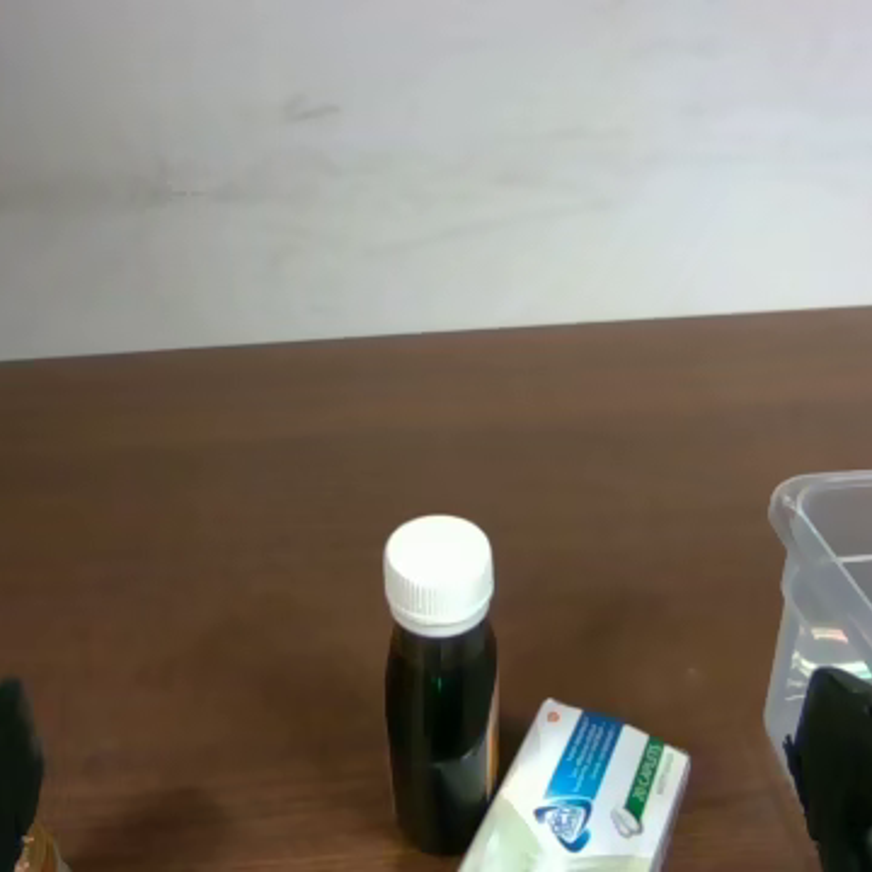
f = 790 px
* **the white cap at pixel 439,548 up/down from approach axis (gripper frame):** 5 cm down
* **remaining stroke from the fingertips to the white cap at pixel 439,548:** 11 cm
